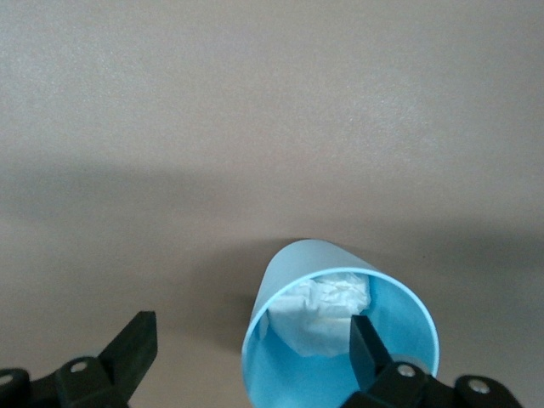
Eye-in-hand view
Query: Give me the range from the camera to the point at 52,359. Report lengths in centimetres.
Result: 20.7
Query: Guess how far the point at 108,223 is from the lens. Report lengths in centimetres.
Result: 19.4
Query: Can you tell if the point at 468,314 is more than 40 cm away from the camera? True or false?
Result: false
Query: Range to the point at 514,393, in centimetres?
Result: 22.3
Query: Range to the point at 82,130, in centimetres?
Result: 18.6
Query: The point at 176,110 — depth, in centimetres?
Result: 18.6
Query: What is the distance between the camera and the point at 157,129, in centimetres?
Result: 18.7
